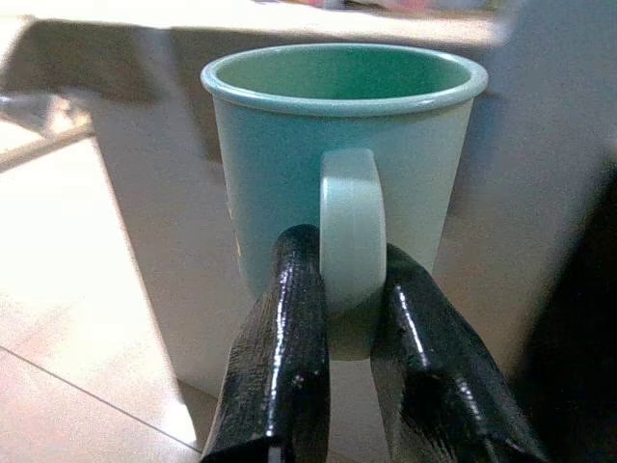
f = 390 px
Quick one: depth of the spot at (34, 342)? 1.014 m
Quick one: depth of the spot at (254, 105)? 0.095 m
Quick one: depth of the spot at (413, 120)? 0.091 m
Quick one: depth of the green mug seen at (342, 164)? 0.086 m
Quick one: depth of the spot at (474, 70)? 0.116 m
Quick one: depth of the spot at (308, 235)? 0.090 m
